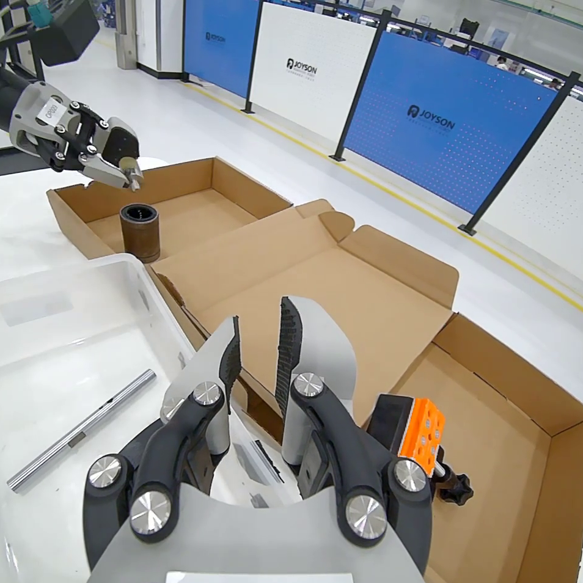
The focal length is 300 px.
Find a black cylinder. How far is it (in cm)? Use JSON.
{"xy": [139, 220], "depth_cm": 40.3}
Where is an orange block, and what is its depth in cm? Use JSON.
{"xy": [421, 437], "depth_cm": 24.3}
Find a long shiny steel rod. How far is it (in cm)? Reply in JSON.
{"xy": [128, 393], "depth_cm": 30.3}
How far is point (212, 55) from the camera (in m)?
3.219
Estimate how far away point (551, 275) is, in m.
1.992
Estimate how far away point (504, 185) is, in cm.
197.9
